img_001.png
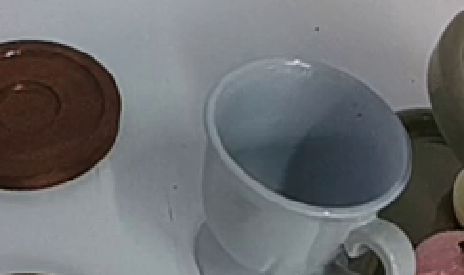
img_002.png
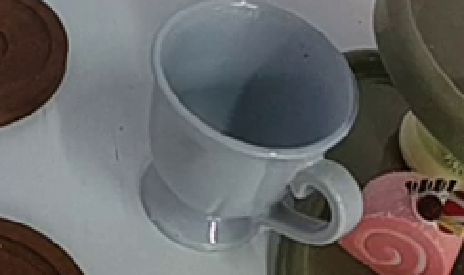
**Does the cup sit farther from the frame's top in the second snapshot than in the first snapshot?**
no

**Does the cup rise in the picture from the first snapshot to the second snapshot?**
yes

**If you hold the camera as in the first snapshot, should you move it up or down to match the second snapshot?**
down

